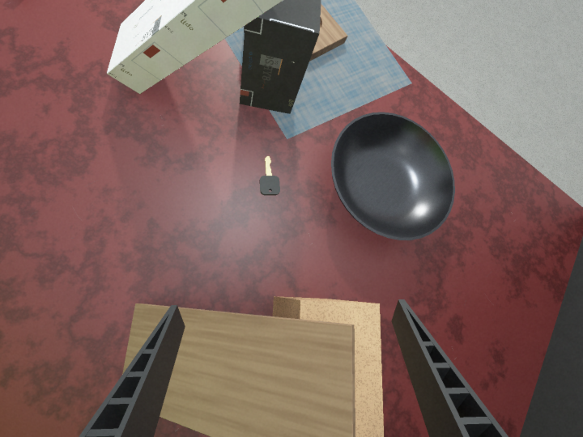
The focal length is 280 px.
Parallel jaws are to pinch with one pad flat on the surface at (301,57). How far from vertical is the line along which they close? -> Roughly 90 degrees
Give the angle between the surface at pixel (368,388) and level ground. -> Roughly 0 degrees
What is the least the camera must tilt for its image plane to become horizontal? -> Roughly 19 degrees
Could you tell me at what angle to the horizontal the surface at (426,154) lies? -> Roughly 52 degrees
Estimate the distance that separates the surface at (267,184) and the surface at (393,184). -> Roughly 171 millimeters
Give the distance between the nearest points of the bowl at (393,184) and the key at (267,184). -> Roughly 63 millimeters
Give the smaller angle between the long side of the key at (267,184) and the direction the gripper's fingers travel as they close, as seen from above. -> Roughly 87 degrees
